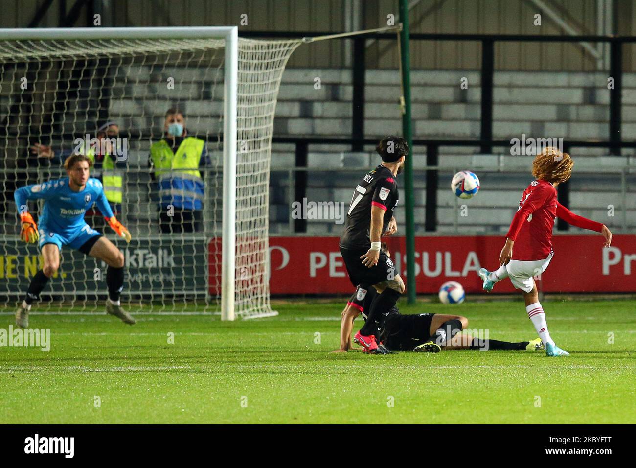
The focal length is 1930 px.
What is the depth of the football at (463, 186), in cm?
1757.8
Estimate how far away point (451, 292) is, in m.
19.250
